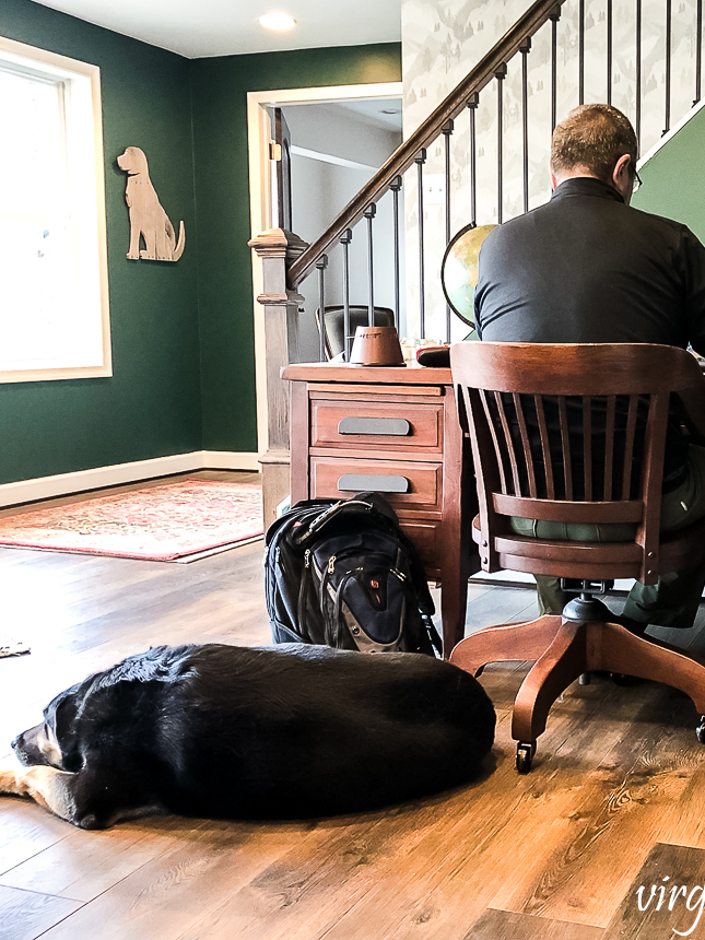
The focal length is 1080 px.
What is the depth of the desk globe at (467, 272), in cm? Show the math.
Edge pixels: (494, 224), (471, 328)
Real size ≈ 29.4 cm
Size in the image = √((494 - 471)² + (328 - 224)²) = 107 px
Distance from the camera = focal length · real size / size in the image = 1080 · 29.4 / 107 = 296.7 cm
